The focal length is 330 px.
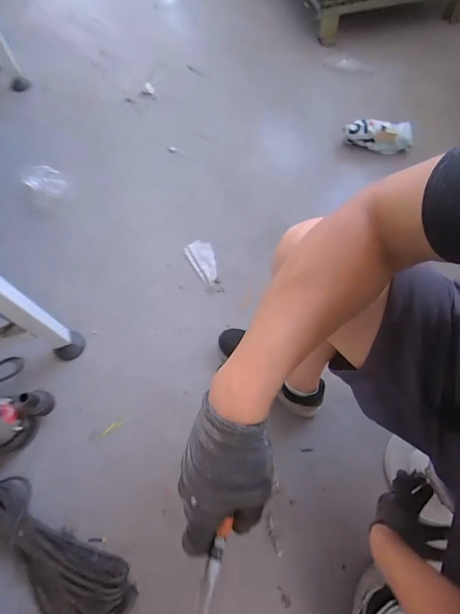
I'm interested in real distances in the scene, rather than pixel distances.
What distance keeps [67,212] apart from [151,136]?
38.6 centimetres

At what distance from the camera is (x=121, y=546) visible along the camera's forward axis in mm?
683

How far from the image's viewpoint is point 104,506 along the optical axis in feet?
2.379

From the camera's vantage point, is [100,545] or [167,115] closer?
[100,545]

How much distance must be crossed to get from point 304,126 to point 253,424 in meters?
1.851

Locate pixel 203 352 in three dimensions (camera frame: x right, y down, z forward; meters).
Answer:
(-0.070, 0.119, 0.873)

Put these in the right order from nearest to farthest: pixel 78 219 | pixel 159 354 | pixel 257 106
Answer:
pixel 159 354, pixel 78 219, pixel 257 106

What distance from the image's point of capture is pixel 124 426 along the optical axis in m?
0.811

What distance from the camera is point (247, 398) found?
11.45 inches

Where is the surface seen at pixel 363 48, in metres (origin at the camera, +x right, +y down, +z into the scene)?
(0.548, -1.059, 1.352)

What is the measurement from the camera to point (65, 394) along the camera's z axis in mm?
812

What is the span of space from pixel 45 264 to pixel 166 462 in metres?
0.666

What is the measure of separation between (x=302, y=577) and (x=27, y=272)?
3.260ft

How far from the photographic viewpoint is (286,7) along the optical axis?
1.353 metres

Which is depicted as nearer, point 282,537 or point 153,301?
point 282,537

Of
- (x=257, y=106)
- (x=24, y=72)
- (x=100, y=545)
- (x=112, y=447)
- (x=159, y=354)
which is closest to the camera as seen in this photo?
(x=100, y=545)

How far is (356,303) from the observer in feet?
1.080

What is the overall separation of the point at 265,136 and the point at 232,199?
32.7 cm

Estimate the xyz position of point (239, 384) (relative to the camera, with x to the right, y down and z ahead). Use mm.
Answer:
(9, 70, 296)

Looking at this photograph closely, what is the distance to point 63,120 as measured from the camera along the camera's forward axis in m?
1.150

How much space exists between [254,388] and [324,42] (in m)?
1.618

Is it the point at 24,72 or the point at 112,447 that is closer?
the point at 112,447

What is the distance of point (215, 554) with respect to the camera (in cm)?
29.7
